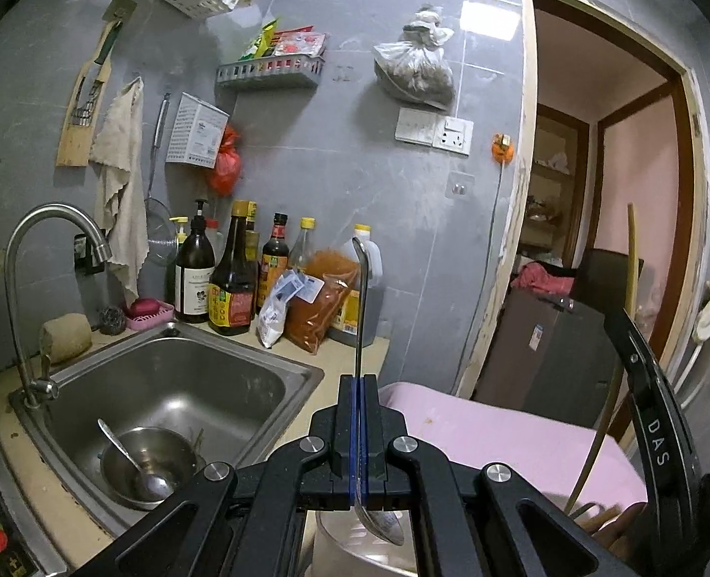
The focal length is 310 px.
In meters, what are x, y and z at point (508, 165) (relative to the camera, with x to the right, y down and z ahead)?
(0.348, -0.285, 0.592)

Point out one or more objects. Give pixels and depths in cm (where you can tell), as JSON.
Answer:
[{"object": "metal spoon", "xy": [358, 358]}, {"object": "steel bowl", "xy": [151, 462], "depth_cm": 34.9}, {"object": "white slotted utensil basket", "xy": [352, 574]}, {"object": "sink", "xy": [164, 383], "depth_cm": 49.5}, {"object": "pink mat", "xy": [501, 438], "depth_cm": 38.2}, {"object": "tabletop", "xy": [302, 356], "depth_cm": 55.7}]

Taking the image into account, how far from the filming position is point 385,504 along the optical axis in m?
0.065

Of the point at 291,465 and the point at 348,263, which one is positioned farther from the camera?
the point at 348,263

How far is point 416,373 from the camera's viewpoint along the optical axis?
72.6 centimetres

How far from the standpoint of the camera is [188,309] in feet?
1.880

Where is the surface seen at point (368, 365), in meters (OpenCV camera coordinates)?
(0.026, 0.148, 0.570)

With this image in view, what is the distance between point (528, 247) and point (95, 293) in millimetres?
2109

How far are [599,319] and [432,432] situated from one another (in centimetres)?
103.0

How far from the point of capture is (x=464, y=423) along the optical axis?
0.414 m

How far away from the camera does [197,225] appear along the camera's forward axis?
1.866 ft

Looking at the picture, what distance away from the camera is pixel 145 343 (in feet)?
1.536

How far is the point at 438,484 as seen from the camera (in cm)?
6.0

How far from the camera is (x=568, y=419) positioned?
996mm

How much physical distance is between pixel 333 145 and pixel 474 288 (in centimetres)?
46.8

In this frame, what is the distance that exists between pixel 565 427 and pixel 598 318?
2.598ft

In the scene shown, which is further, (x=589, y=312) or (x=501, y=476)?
(x=589, y=312)

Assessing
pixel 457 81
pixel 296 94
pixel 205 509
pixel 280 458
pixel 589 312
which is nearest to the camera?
pixel 205 509
